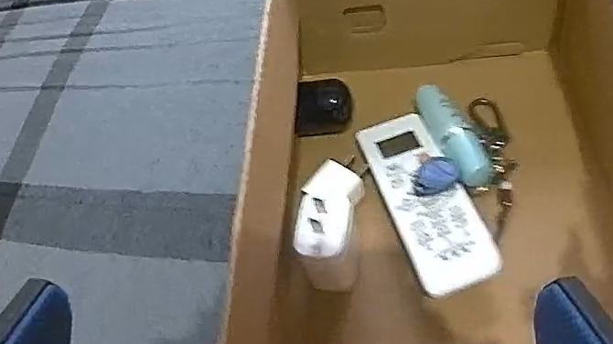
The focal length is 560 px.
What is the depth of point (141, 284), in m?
0.35
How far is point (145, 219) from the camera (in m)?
0.39
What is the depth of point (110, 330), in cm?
33.2
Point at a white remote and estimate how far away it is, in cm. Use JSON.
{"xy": [446, 240], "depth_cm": 31.5}
